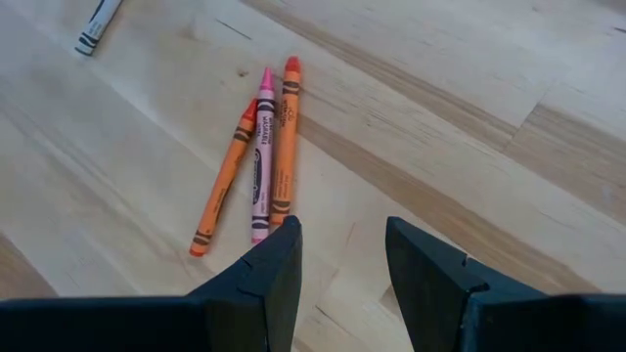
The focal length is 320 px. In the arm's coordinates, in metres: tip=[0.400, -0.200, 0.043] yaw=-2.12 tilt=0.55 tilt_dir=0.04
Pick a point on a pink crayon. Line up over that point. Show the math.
Pink crayon: at (261, 192)
Spot straight below the gripper: (373, 223)
Error right in the image ≈ -0.057 m
Error up in the image ≈ 0.016 m
Image right, in the arm's axes = (cos(yaw), sin(yaw)) = (cos(-2.12), sin(-2.12)) = (-0.522, -0.853)
Image up, in the arm's axes = (-sin(yaw), cos(yaw)) = (0.853, -0.522)
Move = error right * image right + error up * image up = -0.057 * (-0.522, -0.853) + 0.016 * (0.853, -0.522) = (0.043, 0.040) m
Goal = tip + move = (0.400, -0.200) + (0.043, 0.040) = (0.443, -0.160) m
Distance to move = sqrt(0.043^2 + 0.040^2) = 0.059 m
Lined up already (within 0.02 m)? 0.059 >= 0.02, so no
